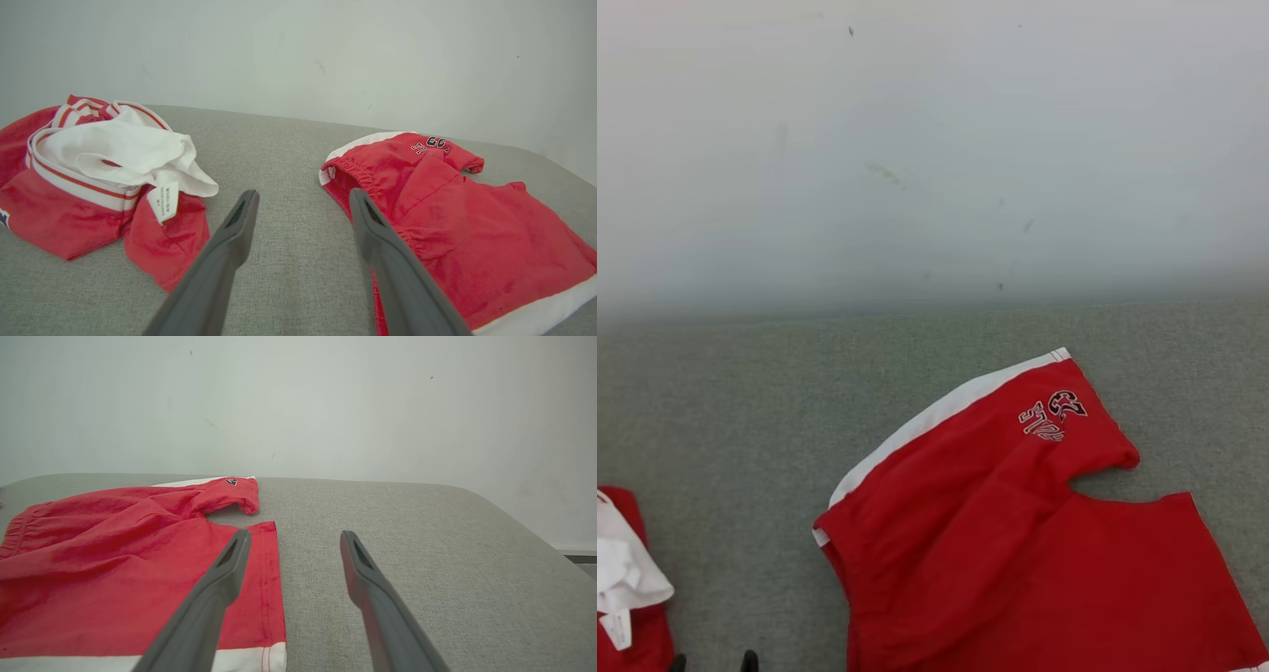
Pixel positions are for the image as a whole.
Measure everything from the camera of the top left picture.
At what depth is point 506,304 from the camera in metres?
0.167

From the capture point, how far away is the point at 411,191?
233 millimetres

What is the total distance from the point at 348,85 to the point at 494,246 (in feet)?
1.593

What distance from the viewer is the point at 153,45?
1.676 feet

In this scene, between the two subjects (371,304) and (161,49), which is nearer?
(371,304)

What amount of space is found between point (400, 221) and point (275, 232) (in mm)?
117

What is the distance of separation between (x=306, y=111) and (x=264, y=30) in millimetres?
221

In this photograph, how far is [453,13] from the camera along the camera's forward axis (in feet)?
1.728

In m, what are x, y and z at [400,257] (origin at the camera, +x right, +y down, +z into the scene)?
(0.032, 0.029, 0.069)

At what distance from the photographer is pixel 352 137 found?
375 millimetres

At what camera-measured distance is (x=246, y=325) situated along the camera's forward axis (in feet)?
0.474

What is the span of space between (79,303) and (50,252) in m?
0.051

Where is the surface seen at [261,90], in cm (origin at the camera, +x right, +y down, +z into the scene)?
(-9.1, -18.6, 58.8)

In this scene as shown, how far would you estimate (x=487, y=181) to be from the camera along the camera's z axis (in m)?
0.312

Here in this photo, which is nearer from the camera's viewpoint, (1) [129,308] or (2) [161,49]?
(1) [129,308]

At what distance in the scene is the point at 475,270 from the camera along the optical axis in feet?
0.630

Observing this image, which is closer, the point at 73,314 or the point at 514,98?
the point at 73,314
